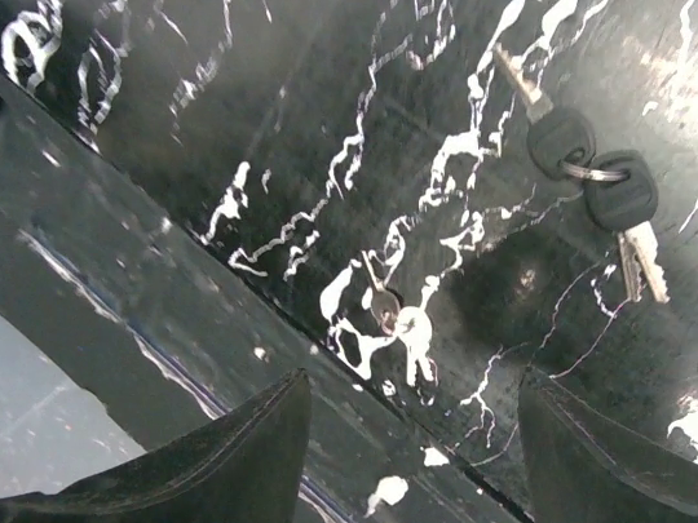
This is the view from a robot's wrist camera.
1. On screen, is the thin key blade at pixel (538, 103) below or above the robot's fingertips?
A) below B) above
B)
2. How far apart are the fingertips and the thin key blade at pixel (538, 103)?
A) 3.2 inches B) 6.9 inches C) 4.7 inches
C)
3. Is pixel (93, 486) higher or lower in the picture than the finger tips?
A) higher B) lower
B)
